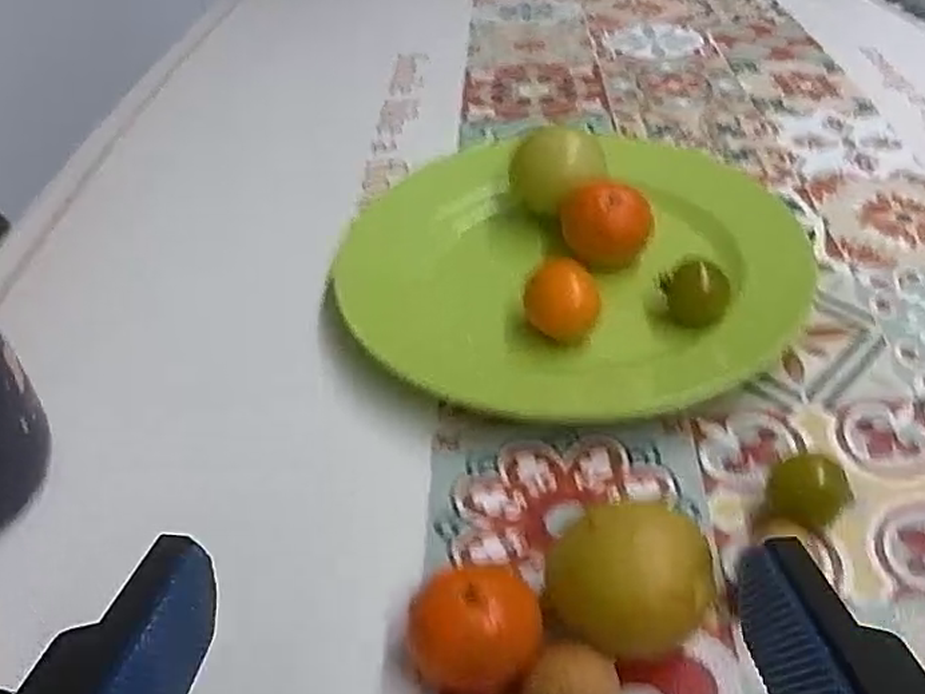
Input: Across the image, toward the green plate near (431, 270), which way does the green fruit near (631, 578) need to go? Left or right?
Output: left
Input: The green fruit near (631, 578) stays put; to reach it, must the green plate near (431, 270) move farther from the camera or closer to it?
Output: closer
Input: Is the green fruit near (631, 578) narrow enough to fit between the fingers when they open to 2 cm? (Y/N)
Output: N
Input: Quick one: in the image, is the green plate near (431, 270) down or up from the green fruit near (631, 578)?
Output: up
